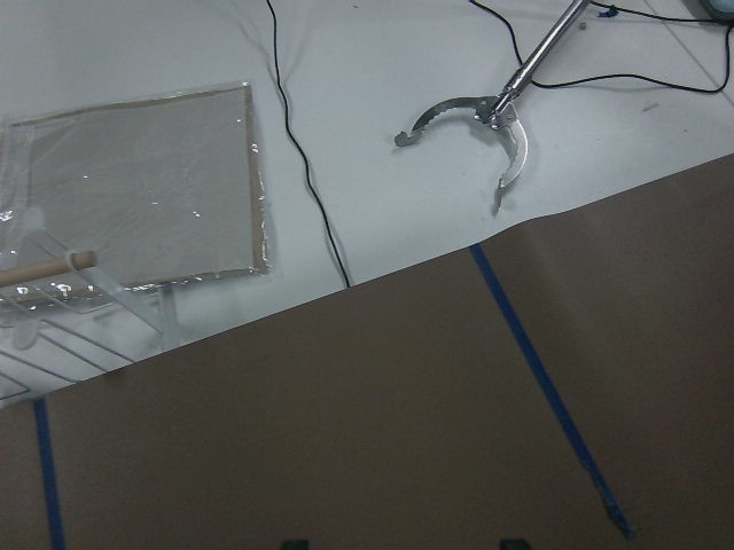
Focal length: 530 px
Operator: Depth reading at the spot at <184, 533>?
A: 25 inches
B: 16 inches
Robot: B
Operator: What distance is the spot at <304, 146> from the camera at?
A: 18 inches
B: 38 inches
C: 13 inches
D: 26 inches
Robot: D
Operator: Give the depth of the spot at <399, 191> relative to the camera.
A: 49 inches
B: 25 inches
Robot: B
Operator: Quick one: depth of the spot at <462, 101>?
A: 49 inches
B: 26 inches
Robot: B
